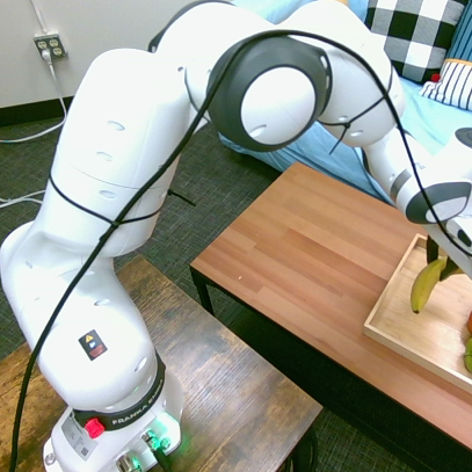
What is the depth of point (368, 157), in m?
0.786
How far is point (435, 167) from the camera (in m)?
0.723
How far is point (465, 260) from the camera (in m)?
0.841
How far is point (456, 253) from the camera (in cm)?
86.2
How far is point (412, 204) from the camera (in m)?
0.722
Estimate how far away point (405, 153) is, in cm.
76.2
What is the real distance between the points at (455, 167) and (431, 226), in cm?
22.1
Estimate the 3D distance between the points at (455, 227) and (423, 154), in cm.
14.6
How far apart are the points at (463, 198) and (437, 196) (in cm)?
4.7
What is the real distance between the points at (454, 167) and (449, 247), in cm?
21.9
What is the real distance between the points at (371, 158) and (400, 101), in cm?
24.0
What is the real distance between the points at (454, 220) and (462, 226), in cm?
1.6
